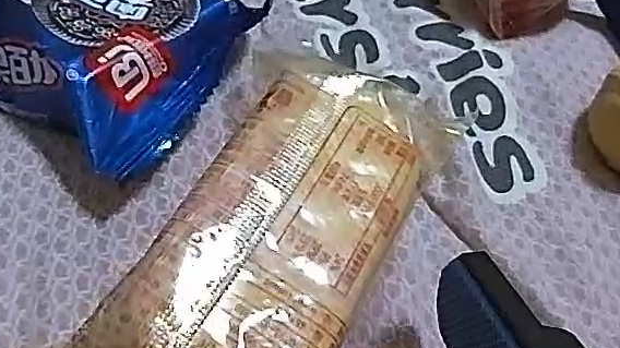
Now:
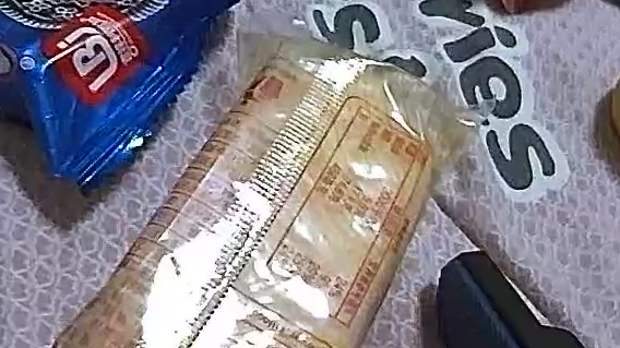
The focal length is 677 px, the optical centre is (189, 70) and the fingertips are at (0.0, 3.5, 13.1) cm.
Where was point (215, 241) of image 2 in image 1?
[234, 223]
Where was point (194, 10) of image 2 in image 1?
[216, 32]
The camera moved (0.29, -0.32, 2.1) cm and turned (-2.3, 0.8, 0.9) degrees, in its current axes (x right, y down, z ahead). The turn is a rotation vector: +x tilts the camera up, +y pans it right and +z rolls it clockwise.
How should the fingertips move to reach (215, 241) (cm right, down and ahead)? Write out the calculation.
In image 1: (234, 223)
Lens distortion: small
Without the rotation = (234, 223) rotated by (2.3, -0.8, -0.9) degrees = (226, 194)
Parallax in y = 194 − 241 = -47 px
Pixels from centre = 194 − 70 = 124 px
Depth = (focal length × move down − pixels from centre × move ahead) / parallax = (677 × (-0.32) − 124 × 2.1) / (-47) = (-216.64 − 260.4) / (-47) = -477.04 / (-47) = 10.1 cm
Right of the camera = (x − centre x) × depth / focal length = (215 − 189) × 10.1 / 677 = 0.4 cm
Down from the camera = (y − centre y) × depth / focal length = (241 − 70) × 10.1 / 677 = 2.6 cm
Offset = (right, down, depth) − fingertips = (0.4, 2.6, 10.1) − (0.0, 3.5, 13.1) = (0.4, -0.9, -3.0) cm
Between the fingers? maybe
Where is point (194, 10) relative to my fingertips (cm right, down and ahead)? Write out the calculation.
In image 1: (216, 32)
Lens distortion: too large to triangulate
Depth ≈ 14.7 cm
Right of the camera = (x − centre x) × depth / focal length = (194 − 189) × 14.7 / 677 = 0.1 cm
Down from the camera = (y − centre y) × depth / focal length = (10 − 70) × 14.7 / 677 = -1.3 cm
Offset = (right, down, depth) − fingertips = (0.1, -1.3, 14.7) − (0.0, 3.5, 13.1) = (0.1, -4.8, 1.6) cm
Between the fingers? no
